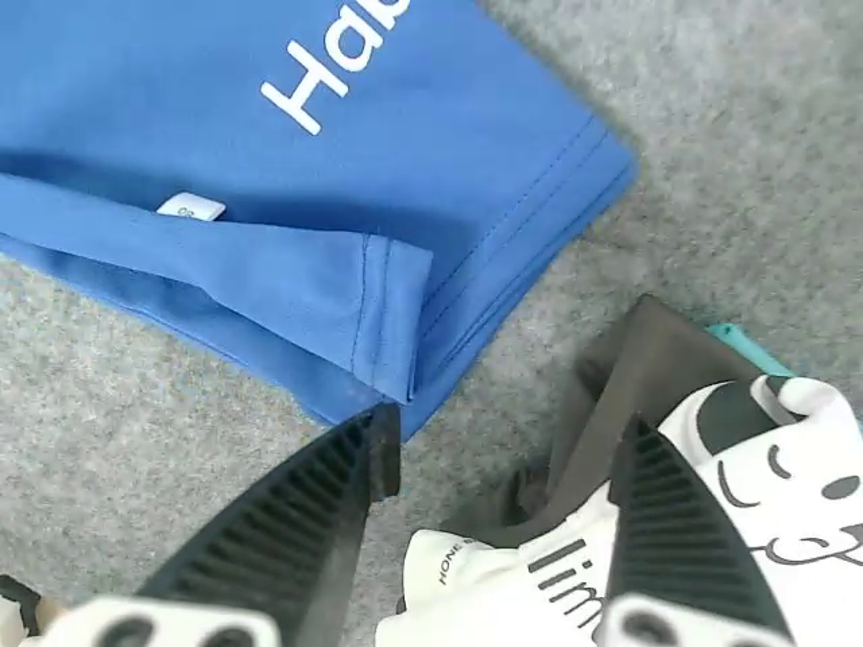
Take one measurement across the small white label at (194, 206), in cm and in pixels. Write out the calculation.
Actual size ≈ 1.7 cm
Endpoints: (166, 202), (223, 211)
Size in pixels = √((223 - 166)² + (211 - 202)²) = 58 px
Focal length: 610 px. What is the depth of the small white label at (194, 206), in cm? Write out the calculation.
Depth = focal length · actual size / size in pixels = 610 · 1.7 / 58 = 17.9 cm
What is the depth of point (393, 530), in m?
0.247
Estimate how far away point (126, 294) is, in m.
0.192
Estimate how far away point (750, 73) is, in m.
0.188
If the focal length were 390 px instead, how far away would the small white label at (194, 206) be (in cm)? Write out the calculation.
Depth = focal length · actual size / size in pixels = 390 · 1.7 / 58 = 11.4 cm
